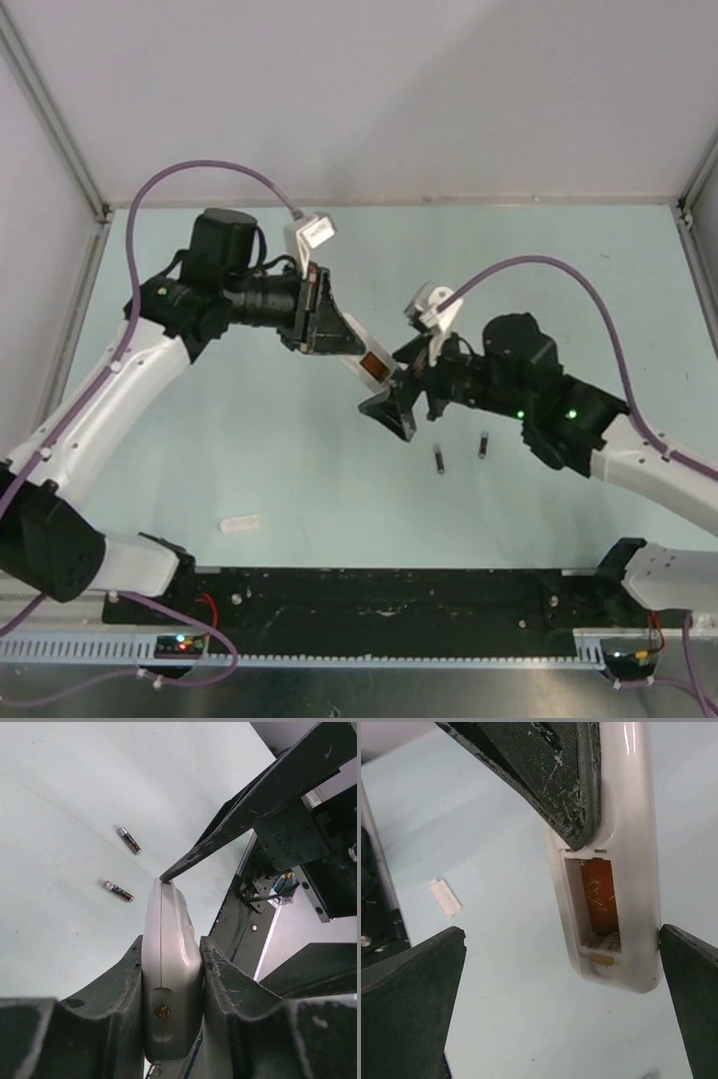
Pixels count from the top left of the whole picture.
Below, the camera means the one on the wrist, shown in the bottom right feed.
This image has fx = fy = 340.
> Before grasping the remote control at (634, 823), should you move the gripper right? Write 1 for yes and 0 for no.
1
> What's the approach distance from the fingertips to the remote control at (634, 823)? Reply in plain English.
Ignoring sideways offset, the remote control at (634, 823) is ahead of the fingertips along the tool axis by 0.5 in.
